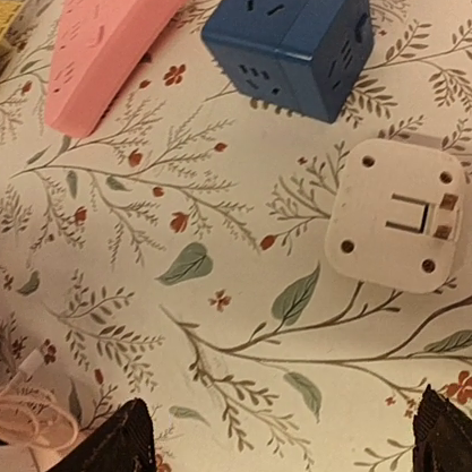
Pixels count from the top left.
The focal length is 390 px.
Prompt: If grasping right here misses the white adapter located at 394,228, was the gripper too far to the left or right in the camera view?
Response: left

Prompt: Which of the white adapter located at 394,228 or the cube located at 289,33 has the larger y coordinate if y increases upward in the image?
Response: the cube

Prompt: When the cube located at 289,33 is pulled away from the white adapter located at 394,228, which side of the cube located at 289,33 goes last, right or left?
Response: right

